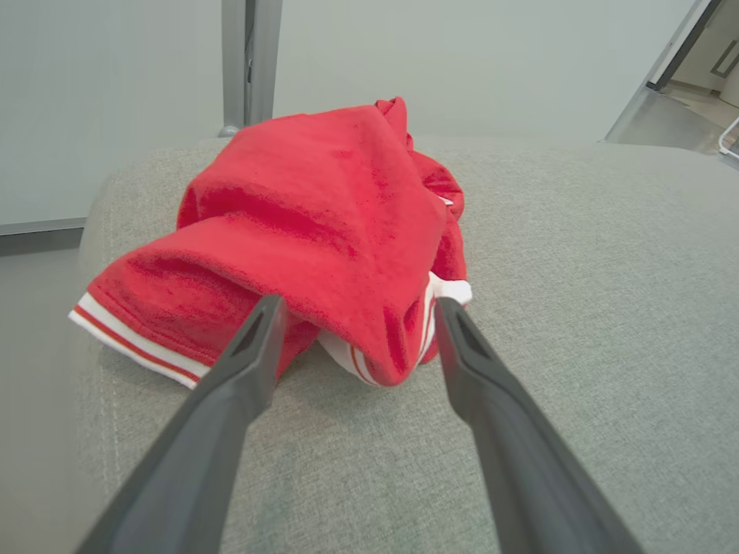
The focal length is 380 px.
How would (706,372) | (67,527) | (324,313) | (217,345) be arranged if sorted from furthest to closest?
1. (67,527)
2. (706,372)
3. (217,345)
4. (324,313)

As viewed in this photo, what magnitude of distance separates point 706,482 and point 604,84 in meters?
1.00

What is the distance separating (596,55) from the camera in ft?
2.80

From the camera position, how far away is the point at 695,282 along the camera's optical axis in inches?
13.67

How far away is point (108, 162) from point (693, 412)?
2.450 ft

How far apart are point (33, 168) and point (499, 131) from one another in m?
0.91

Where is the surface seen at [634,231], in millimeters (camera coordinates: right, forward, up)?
(264, 387, 46)

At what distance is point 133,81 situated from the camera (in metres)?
0.51

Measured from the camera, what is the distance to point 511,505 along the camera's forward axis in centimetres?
6.3

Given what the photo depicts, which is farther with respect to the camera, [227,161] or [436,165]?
[436,165]

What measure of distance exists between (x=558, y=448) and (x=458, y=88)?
2.694ft

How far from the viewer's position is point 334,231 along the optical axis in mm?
159

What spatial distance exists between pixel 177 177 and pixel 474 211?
0.834 ft

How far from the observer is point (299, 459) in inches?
6.66

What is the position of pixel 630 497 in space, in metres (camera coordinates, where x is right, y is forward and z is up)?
(0.130, 0.190, -0.110)

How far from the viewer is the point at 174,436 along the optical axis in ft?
0.21

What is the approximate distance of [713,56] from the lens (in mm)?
3436

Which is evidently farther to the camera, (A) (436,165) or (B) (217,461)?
(A) (436,165)

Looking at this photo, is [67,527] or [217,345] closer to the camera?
[217,345]

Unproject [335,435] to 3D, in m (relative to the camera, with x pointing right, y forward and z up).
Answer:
(-0.016, 0.178, -0.075)

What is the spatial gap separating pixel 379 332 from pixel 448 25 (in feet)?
2.31

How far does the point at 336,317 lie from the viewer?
139mm

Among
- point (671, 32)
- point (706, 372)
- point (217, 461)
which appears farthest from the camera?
point (671, 32)
